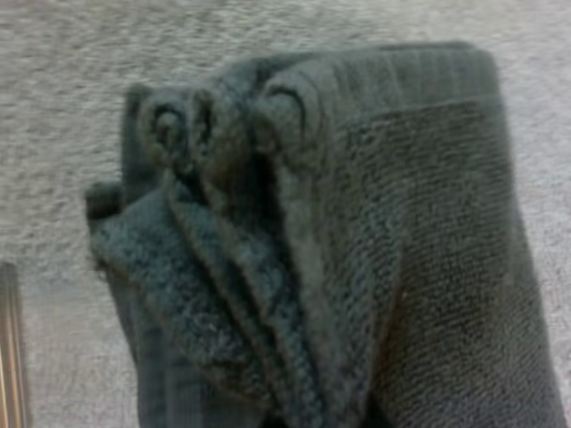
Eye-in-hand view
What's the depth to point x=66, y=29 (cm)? Somewhere near 21.7 centimeters.
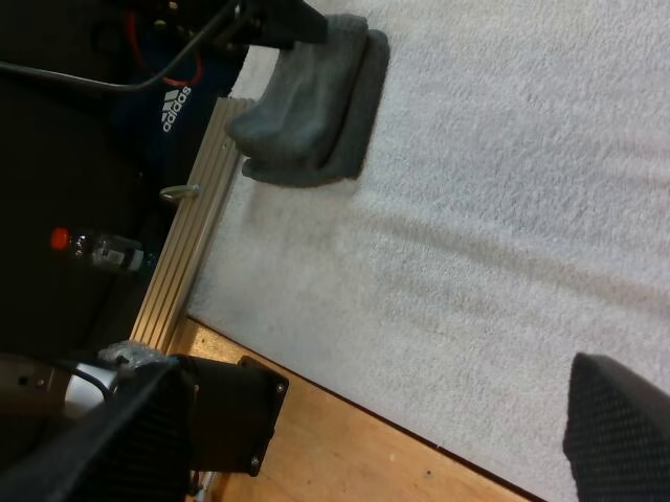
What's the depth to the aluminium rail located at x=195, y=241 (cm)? Somewhere near 72.3 centimeters.
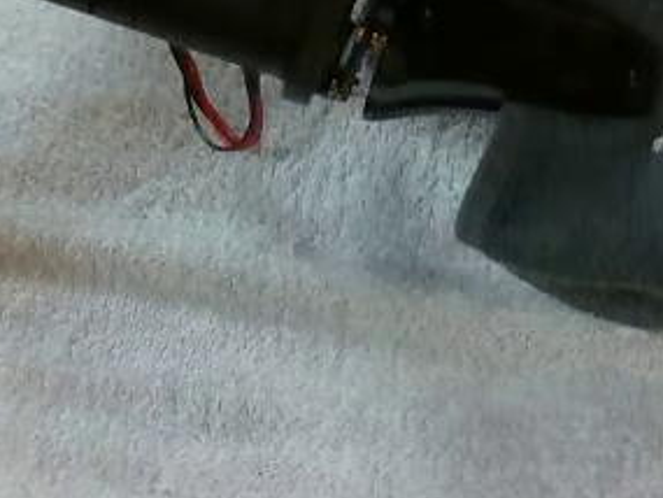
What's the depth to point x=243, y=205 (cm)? Somewhere near 47.8 centimeters.
